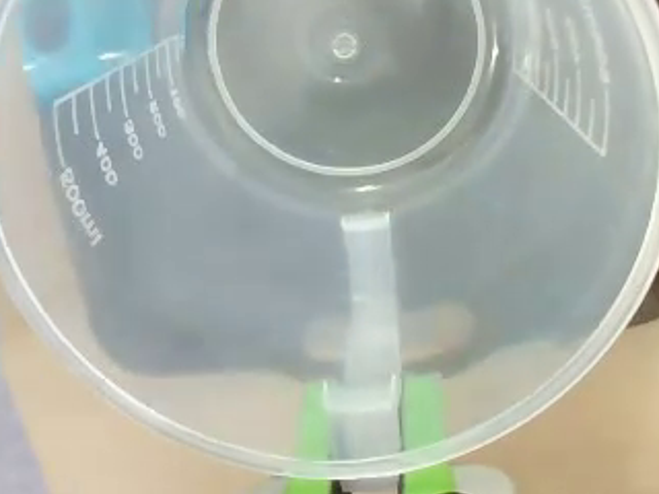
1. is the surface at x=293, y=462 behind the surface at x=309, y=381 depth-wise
No.
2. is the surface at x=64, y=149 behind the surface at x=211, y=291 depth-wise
No.
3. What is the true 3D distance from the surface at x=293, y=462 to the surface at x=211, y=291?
About 1.7 inches.
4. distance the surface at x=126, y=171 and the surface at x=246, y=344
About 1.6 inches.
